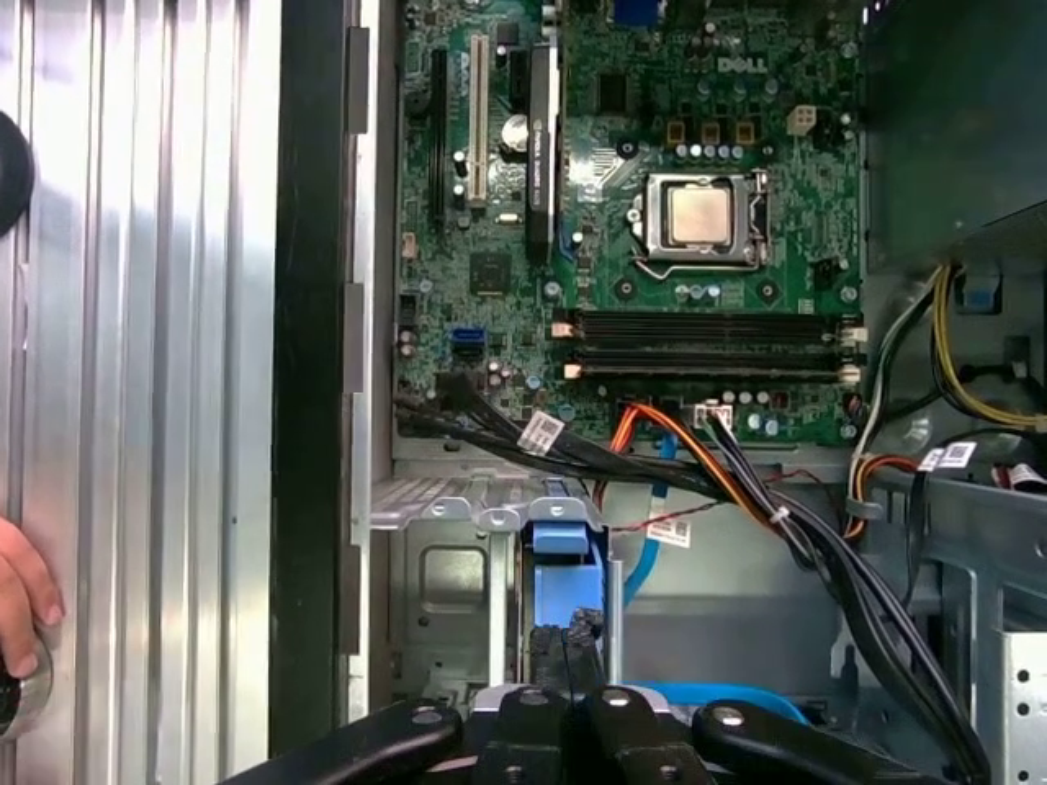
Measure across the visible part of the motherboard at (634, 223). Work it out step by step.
True size: about 24.1 cm
Opposite edges: (401, 223), (858, 223)
Size in pixels = 858 - 401 = 457 px
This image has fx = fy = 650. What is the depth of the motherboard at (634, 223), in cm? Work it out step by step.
Distance from the camera = focal length * true size / size in pixels = 650 * 24.1 / 457 = 34.3 cm
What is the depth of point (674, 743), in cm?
10.0
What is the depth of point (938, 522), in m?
0.274
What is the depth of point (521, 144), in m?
0.334
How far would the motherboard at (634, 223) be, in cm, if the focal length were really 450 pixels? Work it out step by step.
Distance from the camera = focal length * true size / size in pixels = 450 * 24.1 / 457 = 23.7 cm
